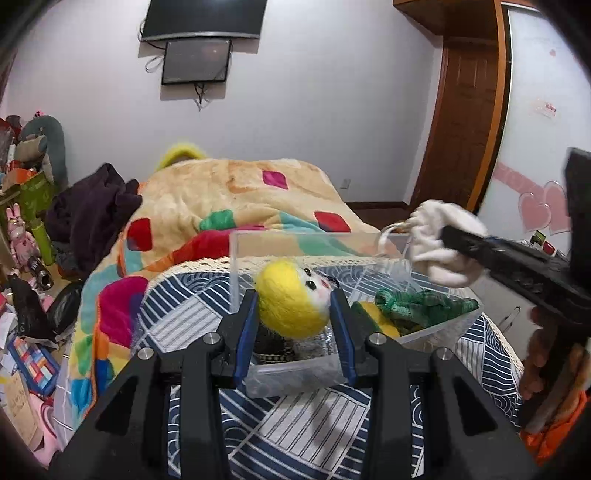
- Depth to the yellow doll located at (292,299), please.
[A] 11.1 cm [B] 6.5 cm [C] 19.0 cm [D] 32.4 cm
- A
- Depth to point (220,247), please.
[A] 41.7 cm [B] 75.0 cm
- A
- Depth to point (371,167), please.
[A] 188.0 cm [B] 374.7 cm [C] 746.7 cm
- A
